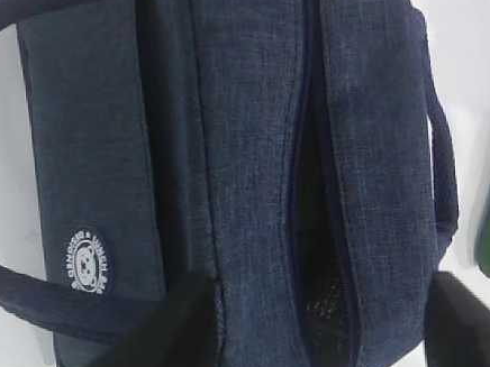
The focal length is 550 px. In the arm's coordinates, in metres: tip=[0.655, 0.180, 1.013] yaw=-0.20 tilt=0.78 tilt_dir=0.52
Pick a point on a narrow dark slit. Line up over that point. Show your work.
Narrow dark slit: at (315, 196)
Spot straight below the gripper: (54, 258)
Gap right in the image ≈ 0.062 m
Gap up in the image ≈ 0.031 m
Image right, in the arm's axes = (cos(yaw), sin(yaw)) = (cos(-0.20), sin(-0.20)) = (0.980, -0.199)
Image up, in the arm's axes = (-sin(yaw), cos(yaw)) = (0.199, 0.980)
Move = gap right × image right + gap up × image up = 0.062 × (0.980, -0.199) + 0.031 × (0.199, 0.980) = (0.067, 0.018) m
New position = tip + move = (0.655, 0.180) + (0.067, 0.018) = (0.722, 0.198) m
Distance to move = √(0.067² + 0.018²) = 0.069 m
Lined up to begin with (within 0.02 m)? 0.069 ≥ 0.02, so no
